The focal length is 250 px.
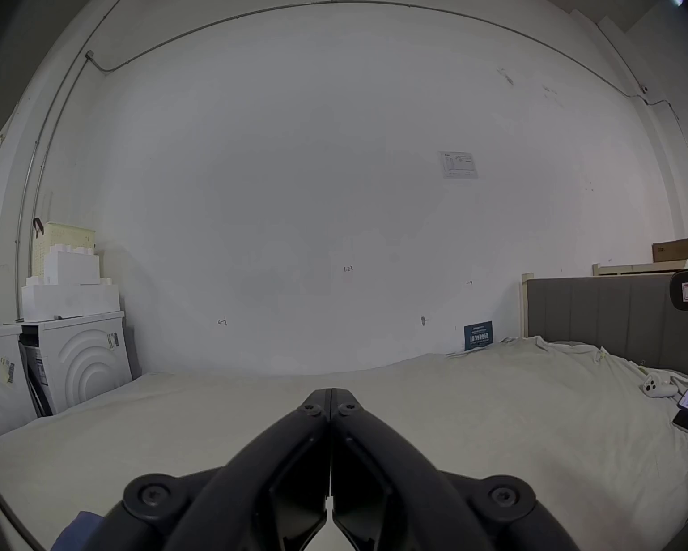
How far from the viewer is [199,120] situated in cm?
117.3

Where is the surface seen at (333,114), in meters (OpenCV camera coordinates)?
(-0.044, -0.876, 1.206)

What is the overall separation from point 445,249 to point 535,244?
2.098ft

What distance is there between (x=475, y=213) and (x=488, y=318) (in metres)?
0.562

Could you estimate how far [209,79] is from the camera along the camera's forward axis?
1.180 metres

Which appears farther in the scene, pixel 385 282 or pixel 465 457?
pixel 385 282

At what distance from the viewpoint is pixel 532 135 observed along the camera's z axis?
126.8cm

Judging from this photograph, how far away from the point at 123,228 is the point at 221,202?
28.55 inches

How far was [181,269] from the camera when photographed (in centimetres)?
114.9

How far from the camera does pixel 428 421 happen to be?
57.8 centimetres

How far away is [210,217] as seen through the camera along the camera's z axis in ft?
3.815

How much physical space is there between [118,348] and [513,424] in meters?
1.658

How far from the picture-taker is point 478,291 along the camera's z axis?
1.205 meters

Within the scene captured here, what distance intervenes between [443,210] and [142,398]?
161.2 cm

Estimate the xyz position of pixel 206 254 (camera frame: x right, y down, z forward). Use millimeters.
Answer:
(-691, -111, 1156)

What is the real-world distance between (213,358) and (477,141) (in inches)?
75.07

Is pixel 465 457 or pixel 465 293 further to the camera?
pixel 465 293

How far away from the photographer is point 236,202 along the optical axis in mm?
1170

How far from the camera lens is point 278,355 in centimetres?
114.9

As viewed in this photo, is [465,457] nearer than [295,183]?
Yes

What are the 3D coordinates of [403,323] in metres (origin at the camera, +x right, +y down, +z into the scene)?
(0.287, 0.228, 1.181)
